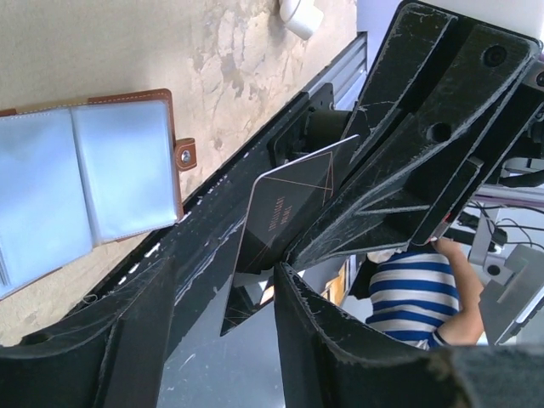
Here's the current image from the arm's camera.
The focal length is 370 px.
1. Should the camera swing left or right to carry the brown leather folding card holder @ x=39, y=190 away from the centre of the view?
right
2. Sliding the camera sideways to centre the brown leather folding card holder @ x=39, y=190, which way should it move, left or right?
left
